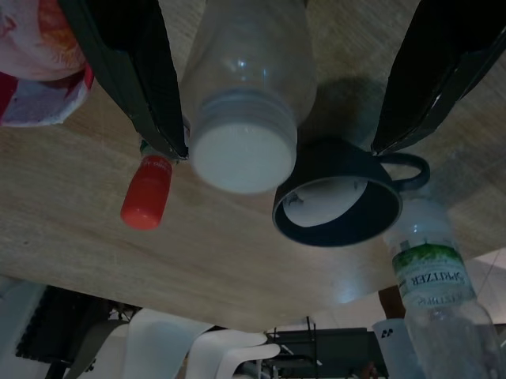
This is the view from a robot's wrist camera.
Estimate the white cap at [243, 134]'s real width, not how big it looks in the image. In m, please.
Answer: 0.035 m.
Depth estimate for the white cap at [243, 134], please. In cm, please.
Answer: 9.8 cm.
